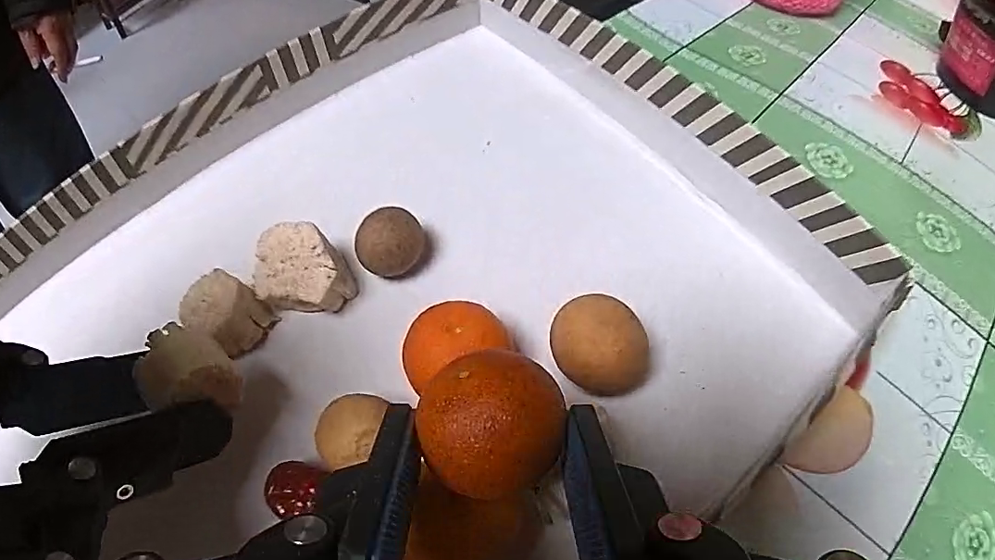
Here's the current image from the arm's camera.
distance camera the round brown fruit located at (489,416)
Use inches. 4 inches
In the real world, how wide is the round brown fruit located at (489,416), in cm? 3 centimeters
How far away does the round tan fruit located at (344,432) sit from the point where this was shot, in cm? 14 centimeters
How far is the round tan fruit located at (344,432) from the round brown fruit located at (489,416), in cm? 5 centimeters
